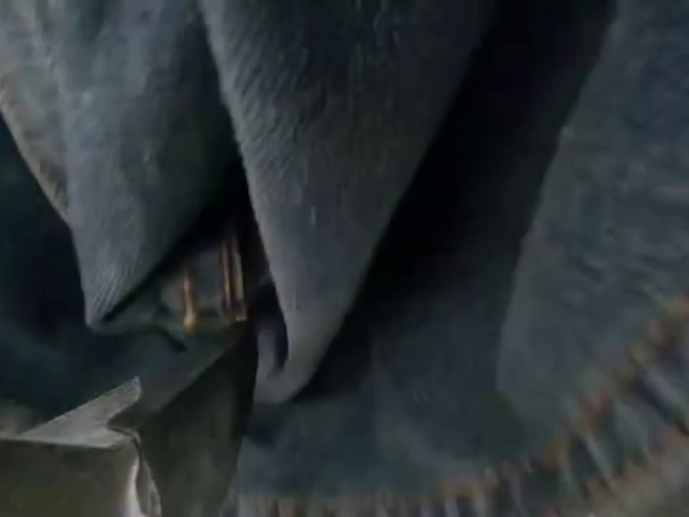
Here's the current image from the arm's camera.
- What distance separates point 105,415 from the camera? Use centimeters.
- 6.3 centimeters
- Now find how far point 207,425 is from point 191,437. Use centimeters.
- 0.5 centimeters
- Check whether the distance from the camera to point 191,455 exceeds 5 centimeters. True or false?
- true
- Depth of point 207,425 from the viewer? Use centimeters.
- 7.6 centimeters
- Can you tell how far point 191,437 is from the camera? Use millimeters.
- 71 millimeters
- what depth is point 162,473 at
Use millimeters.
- 63 millimeters
